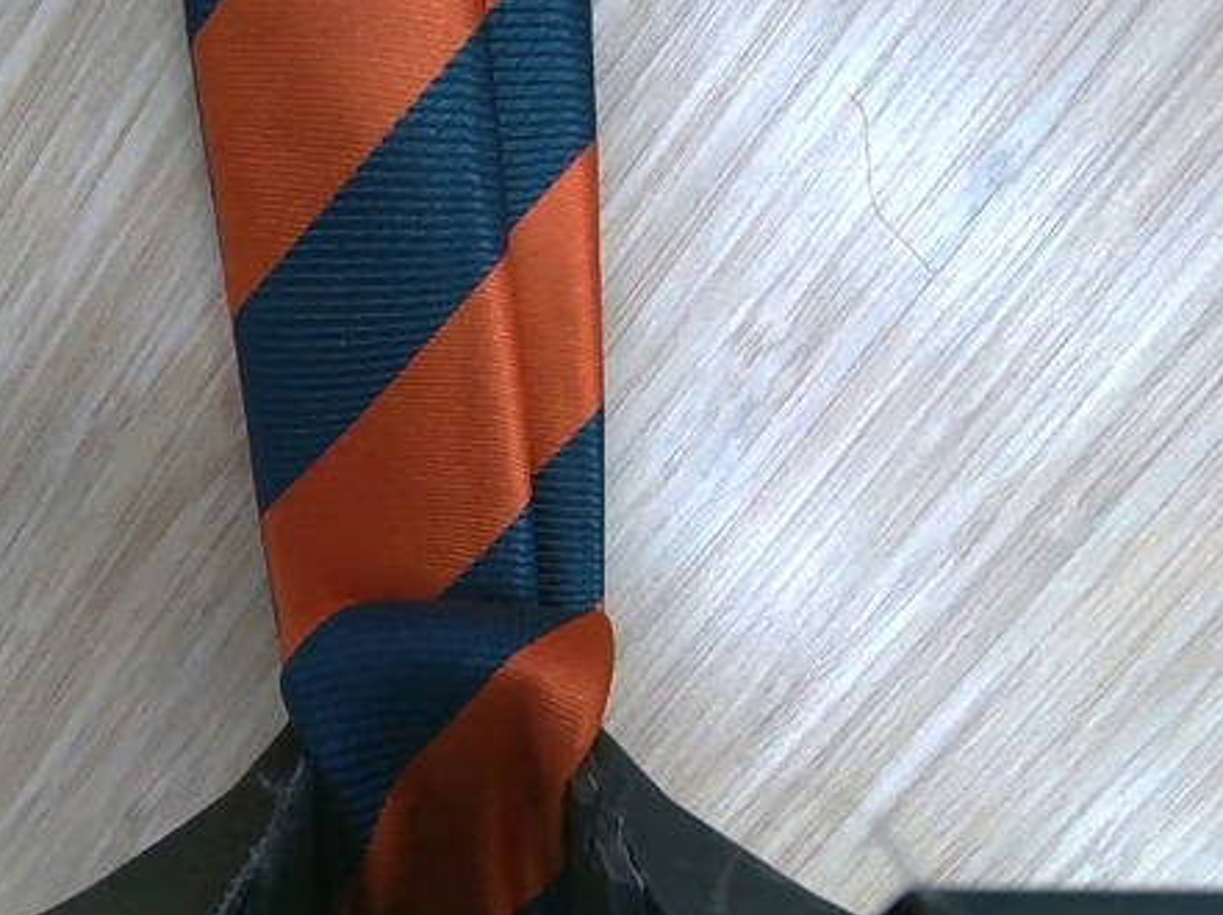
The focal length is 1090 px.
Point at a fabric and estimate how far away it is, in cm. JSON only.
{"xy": [395, 81], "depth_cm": 12.2}
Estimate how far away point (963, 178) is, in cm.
13.4
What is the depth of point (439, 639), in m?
0.121
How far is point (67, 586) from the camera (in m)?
0.146
